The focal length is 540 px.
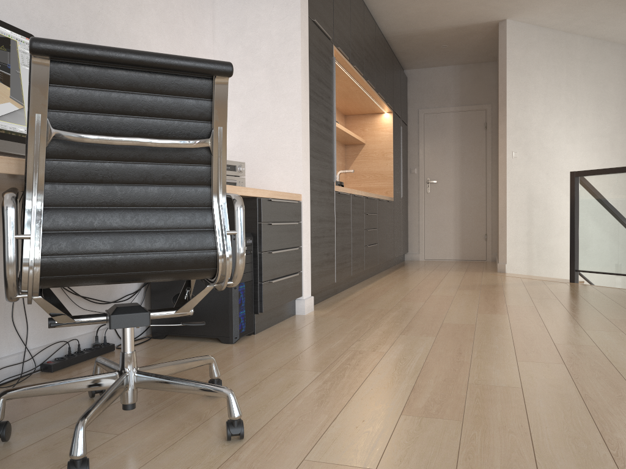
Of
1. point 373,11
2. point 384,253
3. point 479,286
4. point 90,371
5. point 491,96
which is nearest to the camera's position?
point 90,371

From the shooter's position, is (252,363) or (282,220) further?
(282,220)

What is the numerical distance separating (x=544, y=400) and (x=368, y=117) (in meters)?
5.24

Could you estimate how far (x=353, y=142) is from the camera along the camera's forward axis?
21.3 feet

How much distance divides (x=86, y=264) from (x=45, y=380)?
0.93 metres

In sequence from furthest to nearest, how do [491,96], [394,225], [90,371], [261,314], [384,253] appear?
1. [491,96]
2. [394,225]
3. [384,253]
4. [261,314]
5. [90,371]

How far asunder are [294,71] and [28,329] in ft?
6.90

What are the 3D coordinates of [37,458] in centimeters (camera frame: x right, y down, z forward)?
(-69, 56, 135)

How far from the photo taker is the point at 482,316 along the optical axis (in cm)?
325

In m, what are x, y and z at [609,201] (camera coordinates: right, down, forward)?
(2.50, -0.28, 4.57)

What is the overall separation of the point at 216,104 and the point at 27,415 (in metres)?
1.11

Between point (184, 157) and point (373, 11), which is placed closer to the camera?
point (184, 157)

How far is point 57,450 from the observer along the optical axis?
55.1 inches

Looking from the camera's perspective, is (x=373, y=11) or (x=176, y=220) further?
(x=373, y=11)

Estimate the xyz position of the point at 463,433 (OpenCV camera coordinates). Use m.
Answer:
(0.41, 0.55, 1.48)

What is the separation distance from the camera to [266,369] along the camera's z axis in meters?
2.14

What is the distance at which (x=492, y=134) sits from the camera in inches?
288

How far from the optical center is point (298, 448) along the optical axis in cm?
140

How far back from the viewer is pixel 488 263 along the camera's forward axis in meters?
7.06

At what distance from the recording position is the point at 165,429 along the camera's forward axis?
5.03 ft

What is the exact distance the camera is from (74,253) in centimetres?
132

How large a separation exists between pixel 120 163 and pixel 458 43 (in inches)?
237

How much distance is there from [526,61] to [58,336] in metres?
5.46
